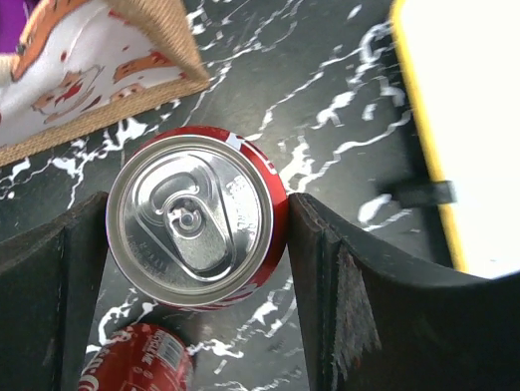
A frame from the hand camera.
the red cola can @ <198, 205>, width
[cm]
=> 5.8
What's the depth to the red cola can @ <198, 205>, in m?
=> 0.123
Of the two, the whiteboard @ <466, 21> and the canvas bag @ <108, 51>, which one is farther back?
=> whiteboard
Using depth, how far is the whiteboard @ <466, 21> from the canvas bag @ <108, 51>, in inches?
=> 7.6
